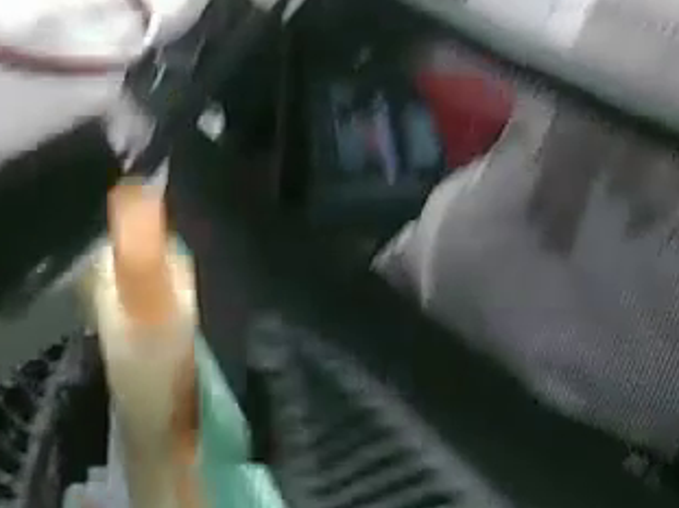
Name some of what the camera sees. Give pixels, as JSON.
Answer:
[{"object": "pencil", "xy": [151, 395]}]

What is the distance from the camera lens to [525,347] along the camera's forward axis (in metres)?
0.78

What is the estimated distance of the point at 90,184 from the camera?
16.1cm

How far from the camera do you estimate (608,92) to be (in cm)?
58.0

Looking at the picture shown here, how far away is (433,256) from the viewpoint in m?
0.80

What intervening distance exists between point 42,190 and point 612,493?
44.0 centimetres

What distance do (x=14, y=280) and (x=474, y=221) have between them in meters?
0.63

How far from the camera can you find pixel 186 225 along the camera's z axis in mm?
625

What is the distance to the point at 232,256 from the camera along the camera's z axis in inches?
24.10

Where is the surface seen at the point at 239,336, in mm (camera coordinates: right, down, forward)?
(-54, 45, 535)

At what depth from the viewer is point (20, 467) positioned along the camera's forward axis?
98 millimetres

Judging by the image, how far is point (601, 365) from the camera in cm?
74.5

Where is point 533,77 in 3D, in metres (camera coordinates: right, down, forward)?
(0.112, -0.103, 0.594)

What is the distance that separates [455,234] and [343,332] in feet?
0.76
